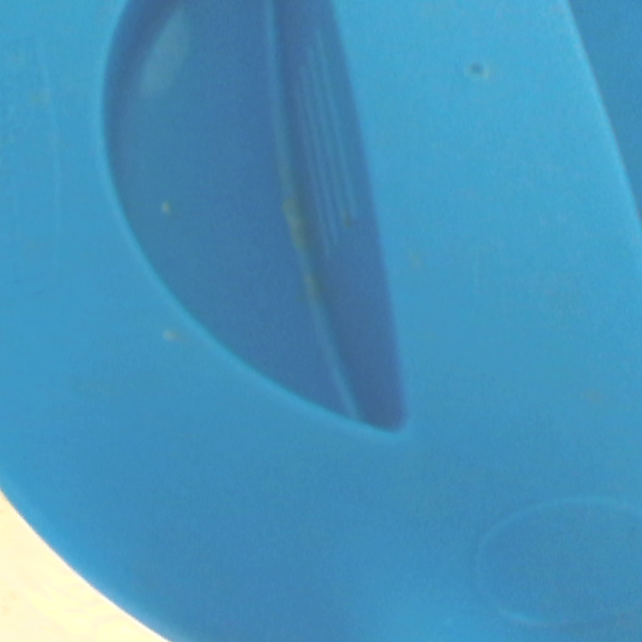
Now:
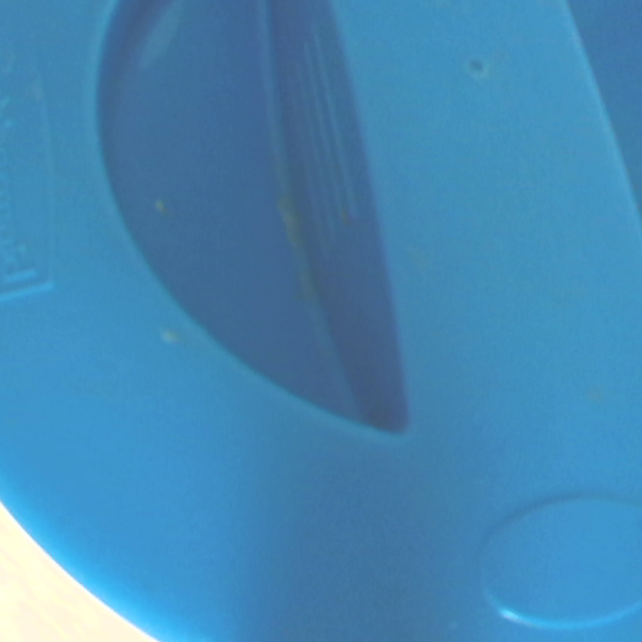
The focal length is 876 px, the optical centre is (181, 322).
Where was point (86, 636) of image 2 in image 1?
out of view
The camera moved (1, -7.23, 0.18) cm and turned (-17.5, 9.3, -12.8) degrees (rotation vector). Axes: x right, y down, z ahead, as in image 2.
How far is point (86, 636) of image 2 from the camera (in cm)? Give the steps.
Match in image 1: out of view, so can't triangulate
Estimated depth ≈ 45.2 cm
